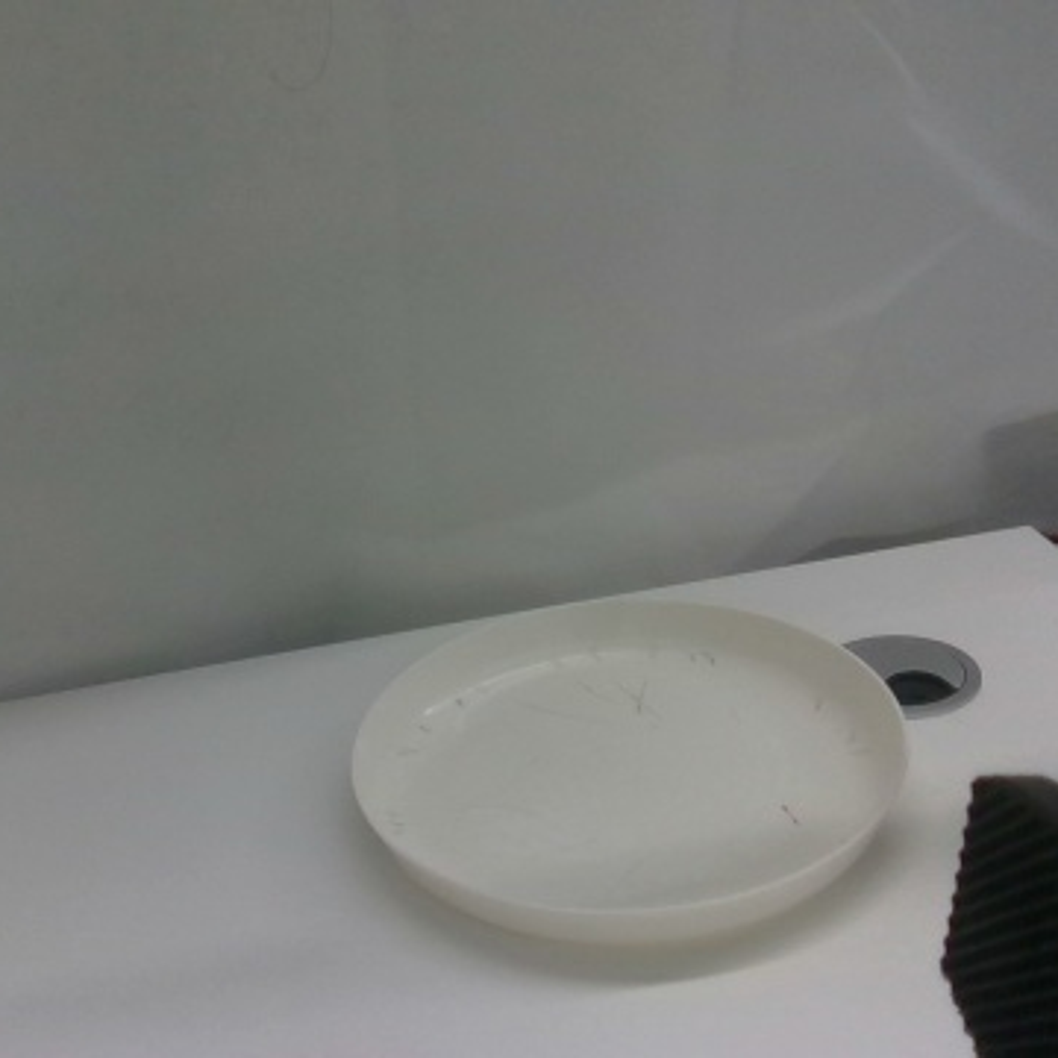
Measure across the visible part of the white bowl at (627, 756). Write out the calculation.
Actual size ≈ 17.6 cm
Edges: (354, 774), (906, 774)
Size in the image = 906 − 354 = 552 px
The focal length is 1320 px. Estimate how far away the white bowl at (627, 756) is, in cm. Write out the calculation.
Distance from the camera = focal length × actual size / size in the image = 1320 × 17.6 / 552 = 42.1 cm
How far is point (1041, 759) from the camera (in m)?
0.429
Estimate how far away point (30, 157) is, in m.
0.506
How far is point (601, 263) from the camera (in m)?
0.554
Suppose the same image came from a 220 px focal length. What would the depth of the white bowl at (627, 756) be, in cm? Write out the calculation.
Distance from the camera = focal length × actual size / size in the image = 220 × 17.6 / 552 = 7.0 cm
